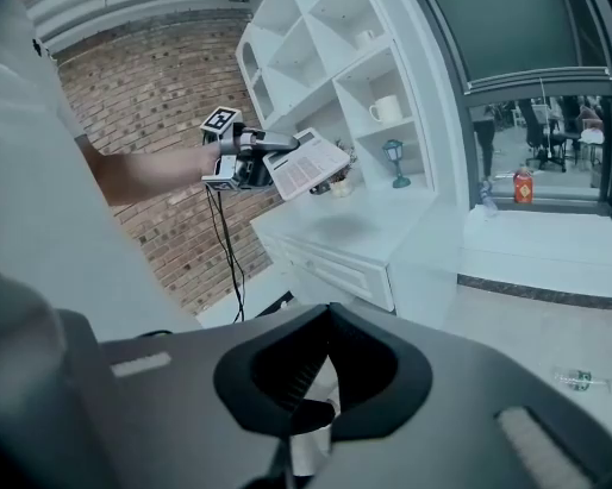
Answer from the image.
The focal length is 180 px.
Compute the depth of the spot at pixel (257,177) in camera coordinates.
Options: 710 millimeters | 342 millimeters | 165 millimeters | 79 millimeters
342 millimeters
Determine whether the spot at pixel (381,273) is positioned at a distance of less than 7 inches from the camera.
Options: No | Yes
No
